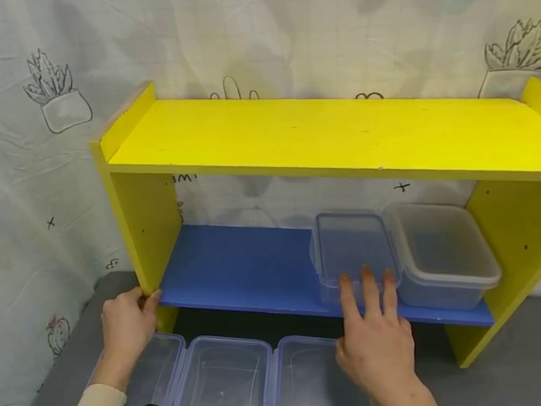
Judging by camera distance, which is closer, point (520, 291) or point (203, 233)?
point (520, 291)

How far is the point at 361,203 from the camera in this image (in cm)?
66.6

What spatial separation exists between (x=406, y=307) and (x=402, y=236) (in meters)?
0.114

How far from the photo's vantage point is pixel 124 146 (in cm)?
43.0

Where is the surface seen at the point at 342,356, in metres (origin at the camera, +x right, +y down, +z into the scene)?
(0.086, 0.205, 0.457)

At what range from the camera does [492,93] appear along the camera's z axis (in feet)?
1.824

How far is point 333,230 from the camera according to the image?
60.3 cm

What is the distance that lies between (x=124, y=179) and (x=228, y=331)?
1.958 feet

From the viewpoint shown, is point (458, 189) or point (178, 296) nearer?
point (178, 296)

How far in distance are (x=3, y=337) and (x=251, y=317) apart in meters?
0.554

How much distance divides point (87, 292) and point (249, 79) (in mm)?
547

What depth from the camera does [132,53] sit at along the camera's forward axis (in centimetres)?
52.6

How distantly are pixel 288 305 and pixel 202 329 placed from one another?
42.5 centimetres

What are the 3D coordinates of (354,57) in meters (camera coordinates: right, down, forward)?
(0.104, -0.201, 0.515)

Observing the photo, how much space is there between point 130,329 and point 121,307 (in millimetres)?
37

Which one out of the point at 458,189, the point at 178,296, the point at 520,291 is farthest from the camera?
the point at 458,189

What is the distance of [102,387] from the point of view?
0.421 metres

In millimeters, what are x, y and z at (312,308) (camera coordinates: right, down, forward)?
(63, 175, 570)

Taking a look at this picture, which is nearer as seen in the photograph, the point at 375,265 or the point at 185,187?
the point at 375,265

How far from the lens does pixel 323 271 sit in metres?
0.535

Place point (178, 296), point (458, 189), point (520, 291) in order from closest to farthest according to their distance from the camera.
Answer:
point (520, 291)
point (178, 296)
point (458, 189)

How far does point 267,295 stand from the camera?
583 millimetres

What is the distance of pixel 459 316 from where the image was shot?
54.8 centimetres
